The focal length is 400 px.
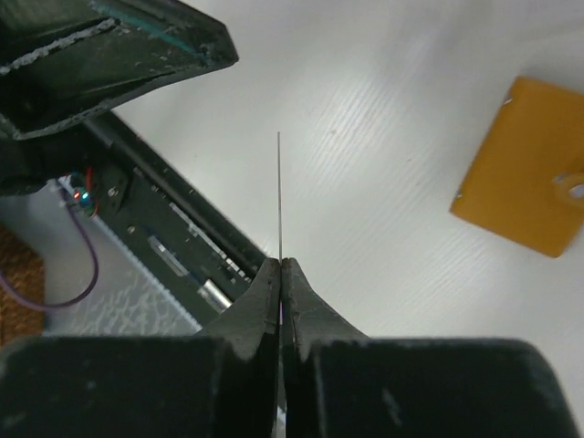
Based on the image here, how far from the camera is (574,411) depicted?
311 mm

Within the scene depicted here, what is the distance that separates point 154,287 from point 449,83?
0.436 metres

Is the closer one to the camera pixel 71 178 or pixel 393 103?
pixel 393 103

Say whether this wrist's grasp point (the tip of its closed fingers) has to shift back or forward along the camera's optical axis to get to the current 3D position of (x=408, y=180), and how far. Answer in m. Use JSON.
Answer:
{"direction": "forward", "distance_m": 0.176}

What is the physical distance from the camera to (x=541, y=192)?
0.269 m

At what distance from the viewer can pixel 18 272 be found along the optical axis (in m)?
0.634

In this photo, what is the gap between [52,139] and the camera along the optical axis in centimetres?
47.6

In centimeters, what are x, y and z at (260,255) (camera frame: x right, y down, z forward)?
(-3.4, 4.0, 42.8)

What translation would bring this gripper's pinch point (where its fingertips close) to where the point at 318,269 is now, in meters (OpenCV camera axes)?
(0.030, 0.033, 0.246)

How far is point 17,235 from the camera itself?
0.691m

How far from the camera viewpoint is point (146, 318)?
1.857 ft

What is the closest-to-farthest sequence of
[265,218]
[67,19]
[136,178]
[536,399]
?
[536,399] → [67,19] → [265,218] → [136,178]

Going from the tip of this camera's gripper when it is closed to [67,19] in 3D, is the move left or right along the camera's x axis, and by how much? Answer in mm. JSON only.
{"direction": "left", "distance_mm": 64}

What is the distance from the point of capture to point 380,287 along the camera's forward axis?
0.365m

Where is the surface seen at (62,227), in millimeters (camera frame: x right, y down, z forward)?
(-361, 14, 611)

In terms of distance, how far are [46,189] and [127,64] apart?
0.576m

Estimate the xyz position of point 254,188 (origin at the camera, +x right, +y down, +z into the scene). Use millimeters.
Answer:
(-39, -31, 406)

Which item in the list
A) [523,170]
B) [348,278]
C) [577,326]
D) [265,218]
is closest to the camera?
[523,170]

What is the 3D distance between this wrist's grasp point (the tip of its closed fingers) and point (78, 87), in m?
0.095

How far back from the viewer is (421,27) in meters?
0.290

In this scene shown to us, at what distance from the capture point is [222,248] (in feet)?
1.491

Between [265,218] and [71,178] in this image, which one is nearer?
[265,218]

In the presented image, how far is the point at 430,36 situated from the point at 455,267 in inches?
7.11

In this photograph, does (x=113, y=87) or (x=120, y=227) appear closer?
(x=113, y=87)

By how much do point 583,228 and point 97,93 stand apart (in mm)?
307

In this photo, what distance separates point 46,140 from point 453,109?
45.5cm

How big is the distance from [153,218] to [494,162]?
1.264ft
